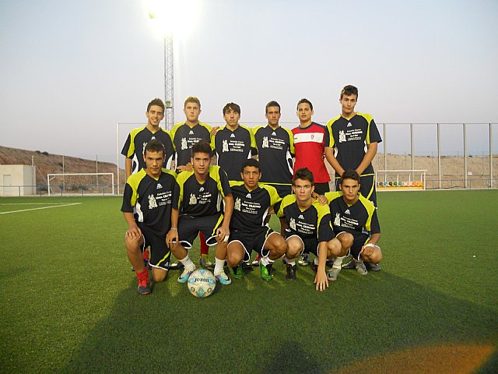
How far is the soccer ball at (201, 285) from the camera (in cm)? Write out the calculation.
Opposite edges: (201, 268), (201, 298)
Actual size ≈ 23.1 cm
Size in pixels = 298 - 268 = 30 px
Focal length ≈ 340 px
Depth = focal length * actual size / size in pixels = 340 * 23.1 / 30 = 261.8 cm
